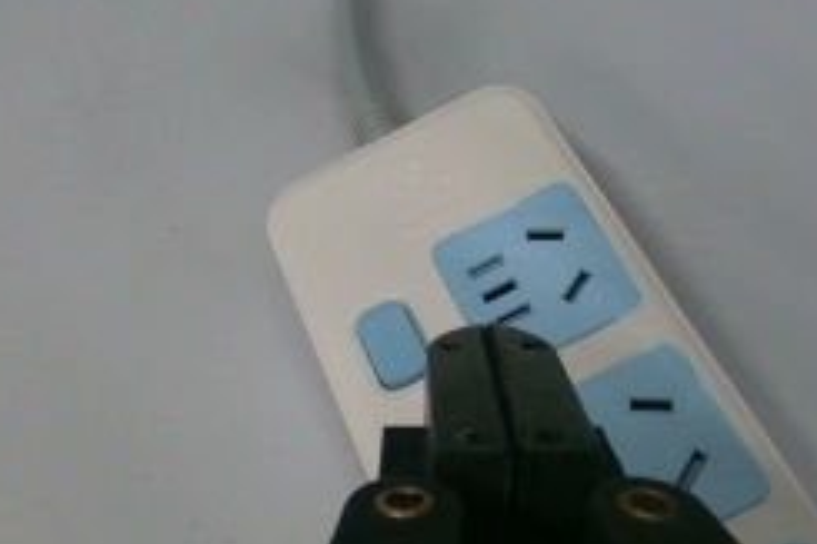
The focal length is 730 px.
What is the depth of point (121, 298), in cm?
20.5
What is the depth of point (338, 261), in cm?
16.2
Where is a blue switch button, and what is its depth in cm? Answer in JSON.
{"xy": [388, 332], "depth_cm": 15.2}
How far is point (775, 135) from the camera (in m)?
0.18
